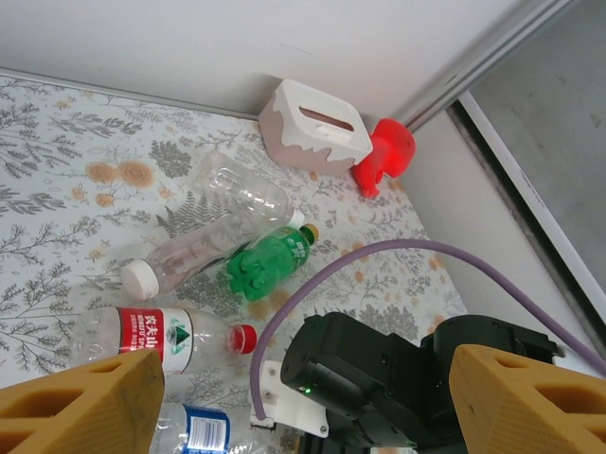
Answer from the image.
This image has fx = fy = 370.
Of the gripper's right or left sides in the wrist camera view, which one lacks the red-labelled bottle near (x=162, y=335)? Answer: right
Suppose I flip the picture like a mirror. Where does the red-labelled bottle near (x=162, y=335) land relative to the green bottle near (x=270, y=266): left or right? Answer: right
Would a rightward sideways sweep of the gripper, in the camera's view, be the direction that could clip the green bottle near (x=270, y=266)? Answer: no
